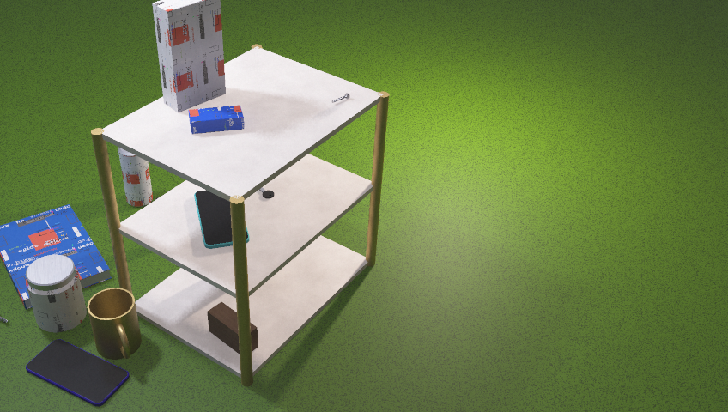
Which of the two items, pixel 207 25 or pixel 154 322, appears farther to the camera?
pixel 154 322

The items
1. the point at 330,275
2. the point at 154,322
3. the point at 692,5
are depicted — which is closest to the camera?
the point at 154,322

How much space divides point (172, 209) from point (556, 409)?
2.329 feet

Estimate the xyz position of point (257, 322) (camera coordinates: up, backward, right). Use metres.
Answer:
(-0.202, -1.366, -0.184)

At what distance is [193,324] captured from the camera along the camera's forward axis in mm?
1353

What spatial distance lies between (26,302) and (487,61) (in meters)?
1.394

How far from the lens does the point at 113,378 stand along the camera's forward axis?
1254 millimetres

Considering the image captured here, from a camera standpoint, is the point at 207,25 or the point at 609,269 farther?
the point at 609,269

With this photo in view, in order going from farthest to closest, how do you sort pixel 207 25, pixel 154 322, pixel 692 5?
pixel 692 5, pixel 154 322, pixel 207 25

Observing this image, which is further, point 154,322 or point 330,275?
point 330,275

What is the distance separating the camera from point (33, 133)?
1812 mm

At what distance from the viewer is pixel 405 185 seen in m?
1.727

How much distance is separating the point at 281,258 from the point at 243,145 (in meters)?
0.194

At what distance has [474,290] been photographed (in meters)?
1.473

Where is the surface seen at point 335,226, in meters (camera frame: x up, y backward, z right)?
(-0.041, -1.603, -0.059)

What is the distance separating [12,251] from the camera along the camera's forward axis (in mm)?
1456

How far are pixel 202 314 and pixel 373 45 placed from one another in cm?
114.6

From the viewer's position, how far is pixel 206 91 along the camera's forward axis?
1.232 m

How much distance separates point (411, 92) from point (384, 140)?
2.460 feet

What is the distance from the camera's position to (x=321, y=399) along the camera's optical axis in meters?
1.254

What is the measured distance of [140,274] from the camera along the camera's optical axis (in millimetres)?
1460

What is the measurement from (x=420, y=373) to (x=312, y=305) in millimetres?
233

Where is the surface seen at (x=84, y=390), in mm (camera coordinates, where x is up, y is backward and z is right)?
(-289, -1233, -439)
